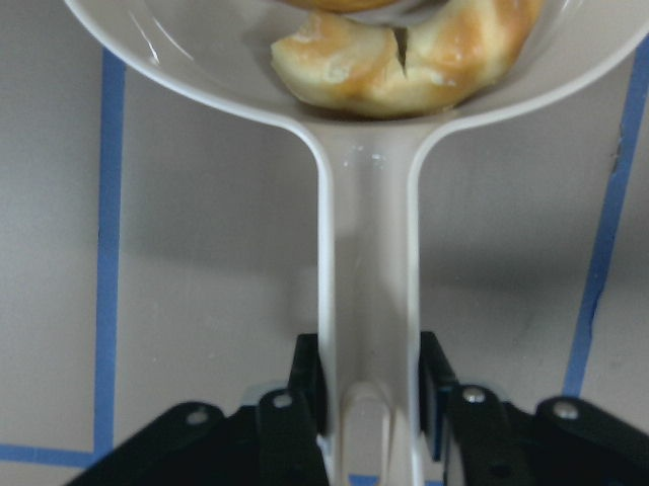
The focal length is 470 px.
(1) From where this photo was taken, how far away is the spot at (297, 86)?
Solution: 17 centimetres.
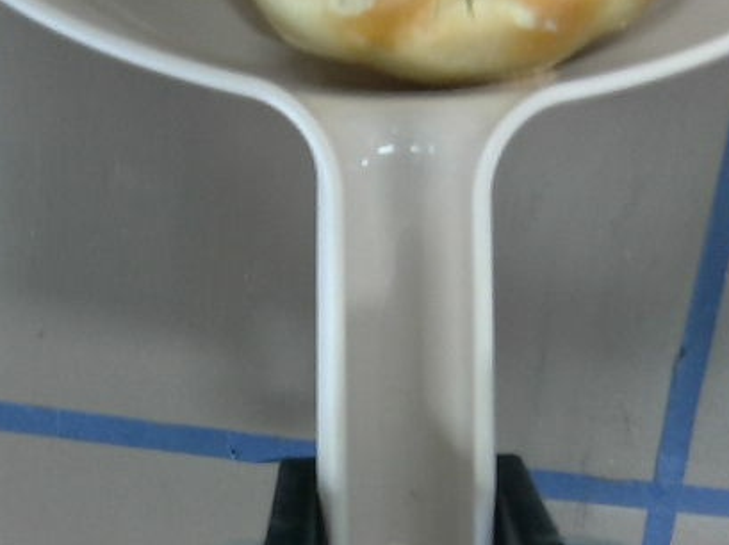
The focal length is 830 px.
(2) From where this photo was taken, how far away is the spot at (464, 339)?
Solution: 14 centimetres.
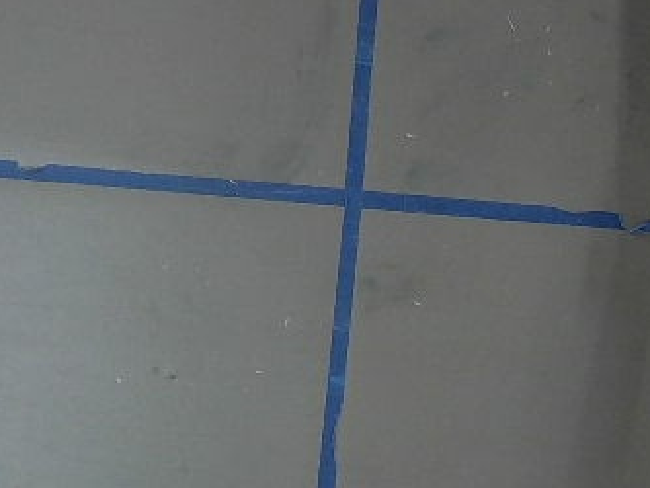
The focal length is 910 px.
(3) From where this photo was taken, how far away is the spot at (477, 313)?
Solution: 51 centimetres.
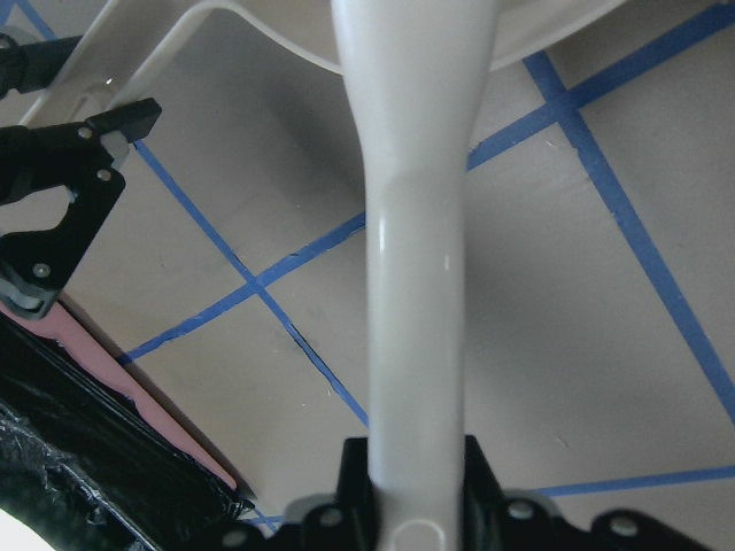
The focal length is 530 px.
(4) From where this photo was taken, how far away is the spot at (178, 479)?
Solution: 51 centimetres.
